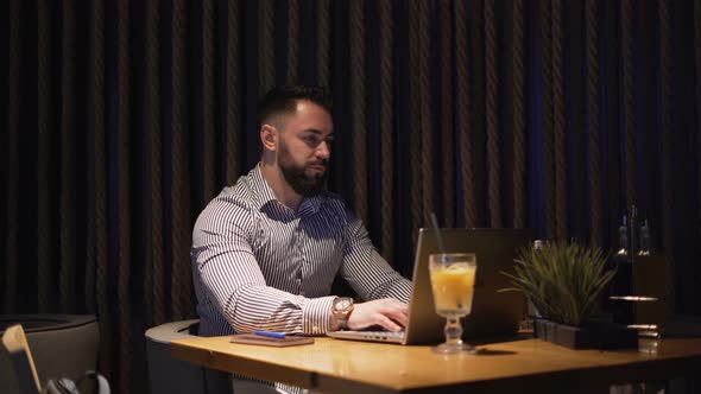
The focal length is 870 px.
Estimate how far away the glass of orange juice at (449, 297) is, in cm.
178.9
